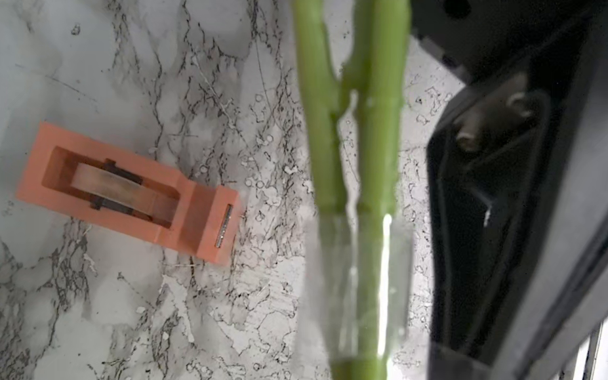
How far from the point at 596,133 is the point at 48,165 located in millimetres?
271

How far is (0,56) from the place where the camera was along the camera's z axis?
0.33 meters

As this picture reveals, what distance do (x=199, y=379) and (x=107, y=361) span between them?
0.06 metres

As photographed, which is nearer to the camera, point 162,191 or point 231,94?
point 162,191

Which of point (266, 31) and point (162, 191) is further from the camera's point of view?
point (266, 31)

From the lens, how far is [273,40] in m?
0.35

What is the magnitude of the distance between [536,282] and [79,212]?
0.829 feet

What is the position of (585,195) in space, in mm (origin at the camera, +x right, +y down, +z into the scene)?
(48, 1, 70)

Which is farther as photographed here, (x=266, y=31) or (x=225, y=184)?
(x=266, y=31)

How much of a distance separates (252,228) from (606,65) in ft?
0.89

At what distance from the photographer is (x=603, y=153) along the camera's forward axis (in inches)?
2.76

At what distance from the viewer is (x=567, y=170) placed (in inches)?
2.75

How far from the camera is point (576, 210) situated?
0.07m

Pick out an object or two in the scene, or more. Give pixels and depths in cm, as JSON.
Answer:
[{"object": "orange tape dispenser", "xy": [121, 197], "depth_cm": 26.0}]

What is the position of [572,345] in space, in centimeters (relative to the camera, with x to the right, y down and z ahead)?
(4.8, 2.6, 7.0)

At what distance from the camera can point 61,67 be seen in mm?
330

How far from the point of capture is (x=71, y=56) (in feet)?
1.09

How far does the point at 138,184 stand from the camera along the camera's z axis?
266 mm
